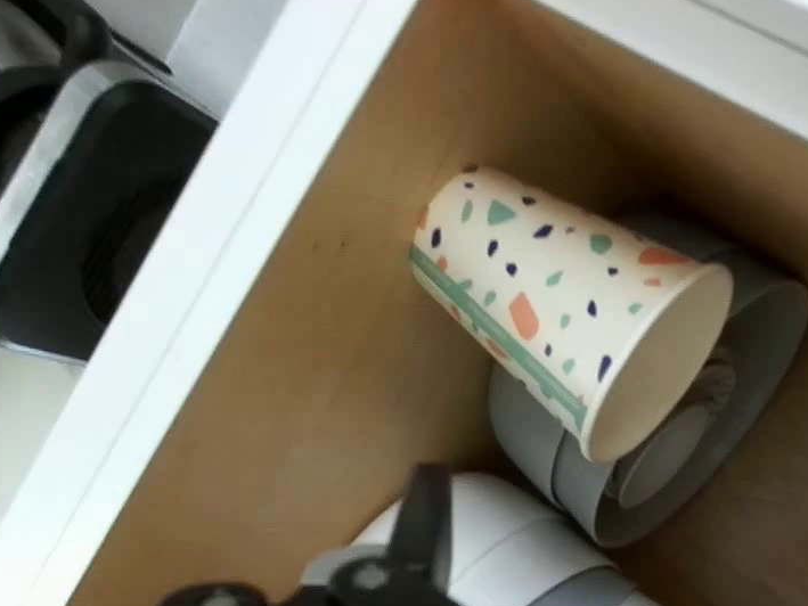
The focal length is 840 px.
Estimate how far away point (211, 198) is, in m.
0.302
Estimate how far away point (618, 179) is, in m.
0.446
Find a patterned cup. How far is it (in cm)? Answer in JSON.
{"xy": [586, 304], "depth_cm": 29.6}
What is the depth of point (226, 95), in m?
0.774
